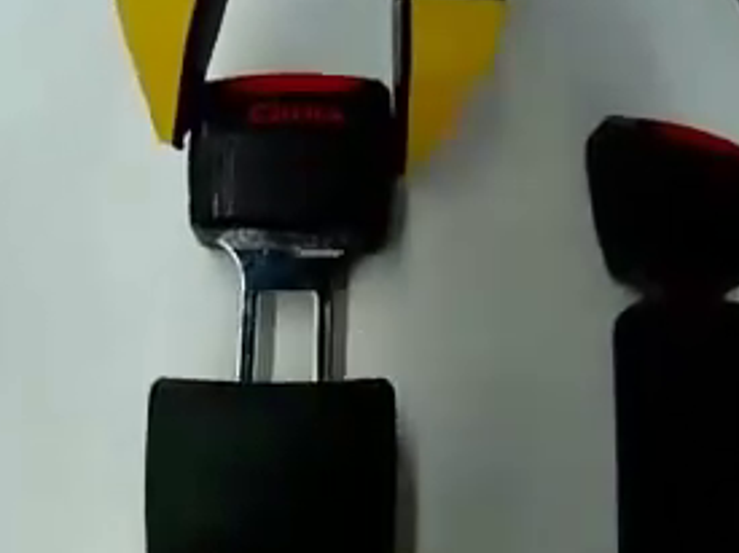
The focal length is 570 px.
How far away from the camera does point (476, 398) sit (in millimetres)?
140

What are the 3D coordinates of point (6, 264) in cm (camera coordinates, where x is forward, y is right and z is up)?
(13.9, -10.3, 0.5)

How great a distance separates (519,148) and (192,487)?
0.13 metres

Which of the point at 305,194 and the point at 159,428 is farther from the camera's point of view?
the point at 305,194

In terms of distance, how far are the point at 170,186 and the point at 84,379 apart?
0.193 feet

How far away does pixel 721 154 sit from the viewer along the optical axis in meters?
0.14

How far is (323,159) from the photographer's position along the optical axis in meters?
0.13

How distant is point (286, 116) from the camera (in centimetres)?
13.3

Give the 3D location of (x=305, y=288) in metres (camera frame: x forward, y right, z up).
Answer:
(0.138, -0.016, -0.003)

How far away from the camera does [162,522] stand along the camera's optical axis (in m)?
0.10

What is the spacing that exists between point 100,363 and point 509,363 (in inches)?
4.17

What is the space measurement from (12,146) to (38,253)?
0.04 metres

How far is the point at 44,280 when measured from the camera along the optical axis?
0.14 metres

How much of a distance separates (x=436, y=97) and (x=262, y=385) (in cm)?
7.5

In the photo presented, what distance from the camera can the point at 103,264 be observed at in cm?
14.2

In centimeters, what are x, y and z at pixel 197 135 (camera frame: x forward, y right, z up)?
(13.3, -4.1, 3.5)

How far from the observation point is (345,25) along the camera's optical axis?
6.97 inches

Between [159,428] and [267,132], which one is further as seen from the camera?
[267,132]

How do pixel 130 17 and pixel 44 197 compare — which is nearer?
pixel 130 17

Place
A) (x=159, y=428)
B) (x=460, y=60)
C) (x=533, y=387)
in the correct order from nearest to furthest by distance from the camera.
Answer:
(x=159, y=428) < (x=460, y=60) < (x=533, y=387)

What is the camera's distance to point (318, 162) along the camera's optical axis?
13.2cm

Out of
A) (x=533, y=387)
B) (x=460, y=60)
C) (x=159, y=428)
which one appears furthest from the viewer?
(x=533, y=387)

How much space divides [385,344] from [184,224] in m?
0.06
